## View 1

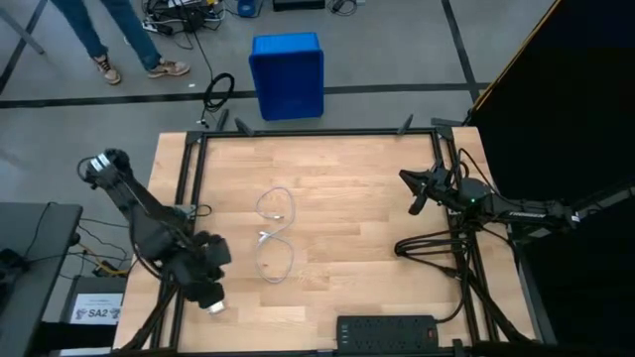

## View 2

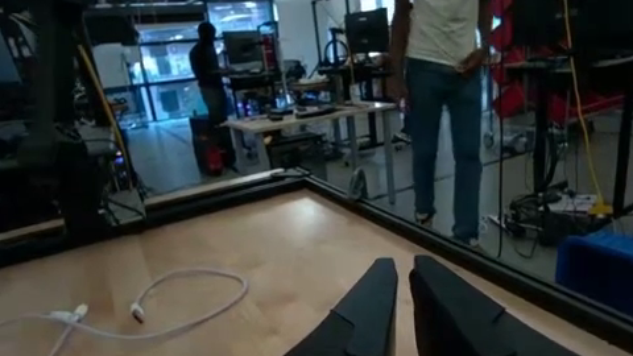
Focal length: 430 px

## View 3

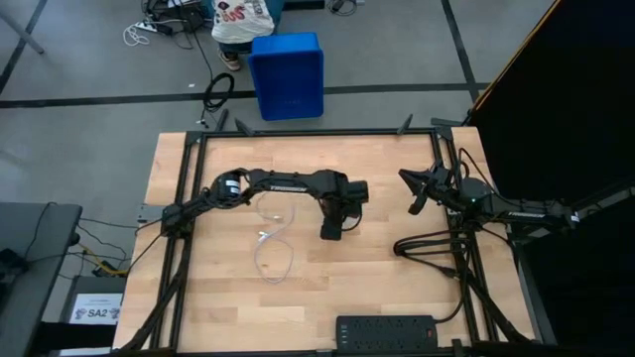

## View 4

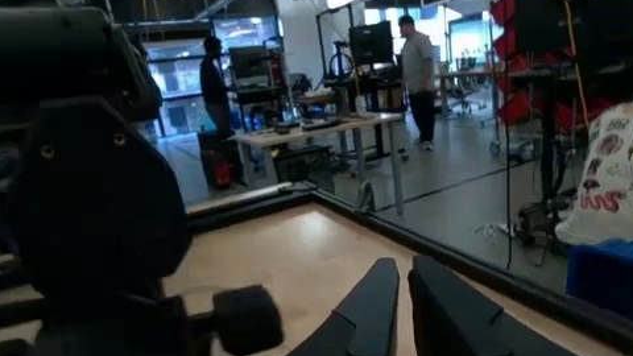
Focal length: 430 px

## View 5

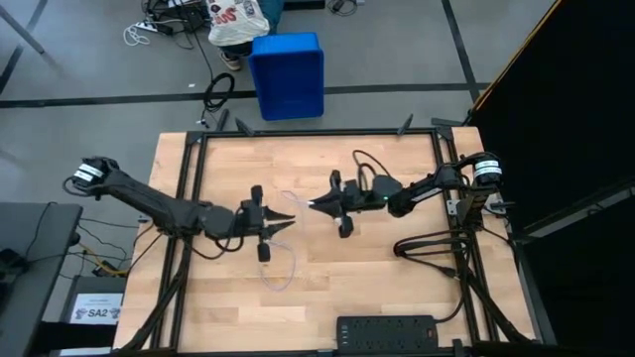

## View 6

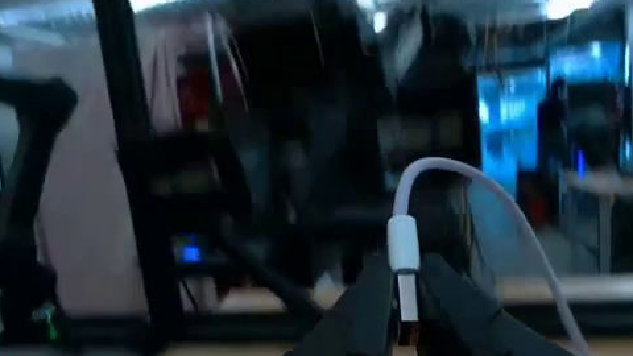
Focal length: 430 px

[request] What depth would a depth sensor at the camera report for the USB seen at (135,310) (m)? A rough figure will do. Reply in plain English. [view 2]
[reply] Approximately 0.46 meters.
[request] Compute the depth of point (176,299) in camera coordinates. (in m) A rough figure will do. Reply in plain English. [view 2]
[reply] About 0.48 meters from the camera.
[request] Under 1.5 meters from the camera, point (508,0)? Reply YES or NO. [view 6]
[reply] NO
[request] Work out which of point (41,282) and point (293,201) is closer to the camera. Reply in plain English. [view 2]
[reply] Point (41,282) is nearer.
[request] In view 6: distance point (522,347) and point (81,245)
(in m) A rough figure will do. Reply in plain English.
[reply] About 2.53 meters, straight-line.
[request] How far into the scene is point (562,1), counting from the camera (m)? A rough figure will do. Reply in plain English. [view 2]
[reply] Close to 1.89 meters.
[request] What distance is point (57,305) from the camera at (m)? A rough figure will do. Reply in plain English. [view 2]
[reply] The camera is 0.51 meters from point (57,305).
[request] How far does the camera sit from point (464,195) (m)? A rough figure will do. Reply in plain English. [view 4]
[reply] It's about 3.40 meters away.
